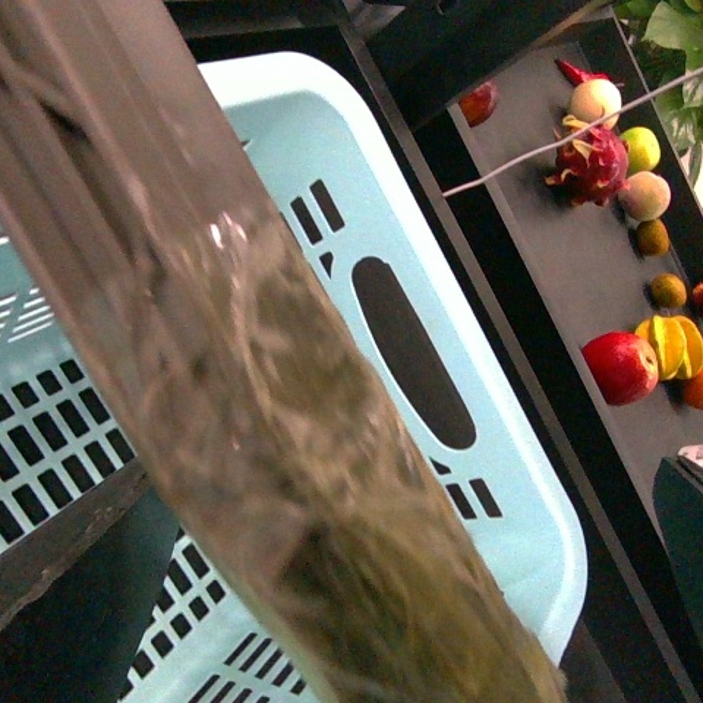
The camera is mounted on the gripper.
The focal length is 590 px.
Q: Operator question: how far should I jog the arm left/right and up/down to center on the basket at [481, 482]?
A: 55 millimeters to the right and 143 millimeters down to line up with the basket at [481, 482].
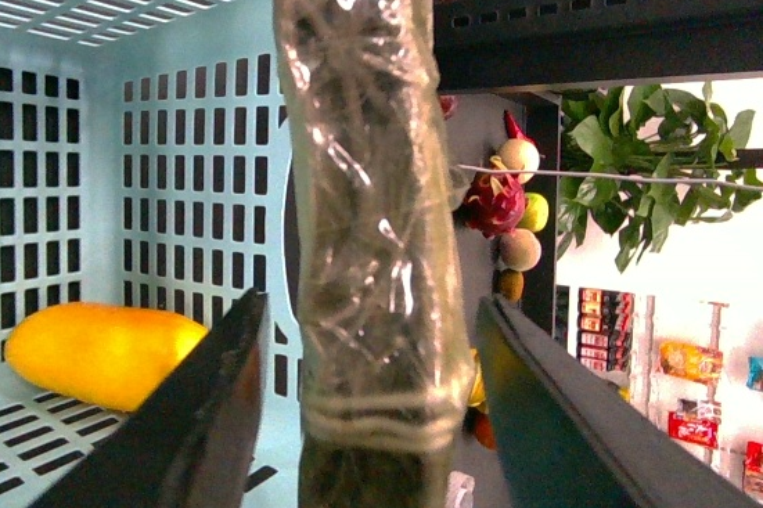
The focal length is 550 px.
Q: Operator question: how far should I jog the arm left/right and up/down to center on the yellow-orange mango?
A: 125 millimeters to the left and 149 millimeters down to line up with the yellow-orange mango.
